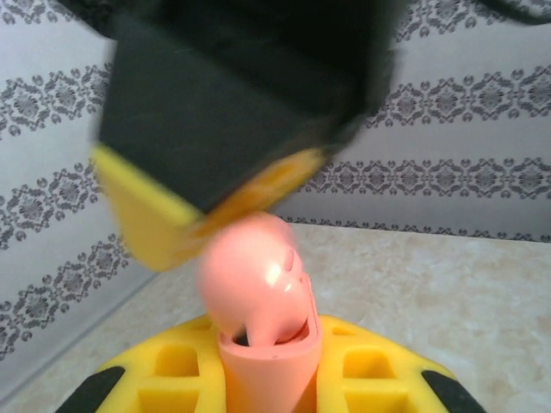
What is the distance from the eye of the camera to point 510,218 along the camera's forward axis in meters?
0.562

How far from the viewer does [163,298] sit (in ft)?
1.859

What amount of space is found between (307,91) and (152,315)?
1.747ft

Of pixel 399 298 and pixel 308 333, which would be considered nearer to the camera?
pixel 308 333

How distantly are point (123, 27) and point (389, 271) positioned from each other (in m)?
0.497

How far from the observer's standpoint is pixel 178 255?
0.097m

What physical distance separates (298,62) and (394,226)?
0.649m

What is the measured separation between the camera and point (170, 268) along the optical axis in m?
0.104

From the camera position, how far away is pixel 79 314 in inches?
21.51

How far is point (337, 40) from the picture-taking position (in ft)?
0.232

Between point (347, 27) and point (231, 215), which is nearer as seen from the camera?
point (347, 27)

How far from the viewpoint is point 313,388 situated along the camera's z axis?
6.4cm

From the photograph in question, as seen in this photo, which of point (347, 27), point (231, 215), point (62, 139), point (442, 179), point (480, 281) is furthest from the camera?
point (442, 179)

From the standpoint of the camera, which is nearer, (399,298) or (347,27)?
(347,27)

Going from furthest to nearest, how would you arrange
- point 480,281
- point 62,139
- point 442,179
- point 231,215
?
point 442,179
point 62,139
point 480,281
point 231,215

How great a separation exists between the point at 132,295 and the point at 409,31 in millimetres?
648

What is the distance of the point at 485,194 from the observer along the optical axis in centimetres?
56.3

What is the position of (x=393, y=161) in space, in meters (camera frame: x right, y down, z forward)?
(0.225, -0.088, 0.617)

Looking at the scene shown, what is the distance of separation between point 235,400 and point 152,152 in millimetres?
57

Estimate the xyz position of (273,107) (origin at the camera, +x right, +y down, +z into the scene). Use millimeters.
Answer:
(1, -22, 73)

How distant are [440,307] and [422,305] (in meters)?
0.021

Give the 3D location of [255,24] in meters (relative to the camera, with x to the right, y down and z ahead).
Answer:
(-0.003, -0.045, 0.081)

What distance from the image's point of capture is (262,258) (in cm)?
6.5
